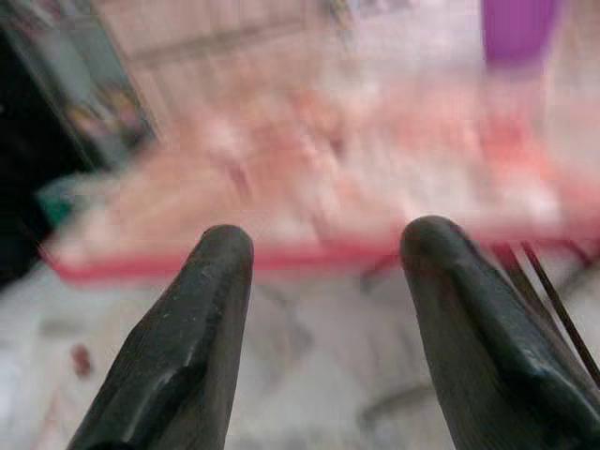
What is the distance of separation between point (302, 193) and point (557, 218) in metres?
0.139

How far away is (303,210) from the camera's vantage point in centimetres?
22.4

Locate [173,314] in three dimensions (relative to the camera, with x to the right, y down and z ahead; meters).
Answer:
(-0.021, 0.015, 0.062)

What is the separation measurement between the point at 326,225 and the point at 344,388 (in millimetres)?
794

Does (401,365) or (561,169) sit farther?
(401,365)

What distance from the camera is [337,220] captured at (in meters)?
0.217

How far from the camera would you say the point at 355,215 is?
0.215m

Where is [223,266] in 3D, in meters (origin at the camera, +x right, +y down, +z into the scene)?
(-0.016, 0.008, 0.076)

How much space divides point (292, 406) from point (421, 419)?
291 millimetres

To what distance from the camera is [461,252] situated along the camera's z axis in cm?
7.9

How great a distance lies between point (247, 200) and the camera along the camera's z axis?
24.8 cm

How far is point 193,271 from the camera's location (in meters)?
0.073

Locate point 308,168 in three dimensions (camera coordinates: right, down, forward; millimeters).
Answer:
(4, -38, 260)

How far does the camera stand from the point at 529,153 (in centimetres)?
21.6

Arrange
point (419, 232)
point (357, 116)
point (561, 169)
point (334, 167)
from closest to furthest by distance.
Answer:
1. point (419, 232)
2. point (561, 169)
3. point (334, 167)
4. point (357, 116)

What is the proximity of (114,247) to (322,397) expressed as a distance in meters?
0.770

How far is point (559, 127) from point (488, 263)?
0.209 metres

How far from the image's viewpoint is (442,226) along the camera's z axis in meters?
0.093

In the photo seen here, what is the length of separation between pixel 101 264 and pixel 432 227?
0.245 meters

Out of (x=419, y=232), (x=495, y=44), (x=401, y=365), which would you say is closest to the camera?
(x=419, y=232)

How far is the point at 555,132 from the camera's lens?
22.8cm

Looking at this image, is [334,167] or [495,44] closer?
[334,167]

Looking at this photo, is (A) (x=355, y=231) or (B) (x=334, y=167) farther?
(B) (x=334, y=167)
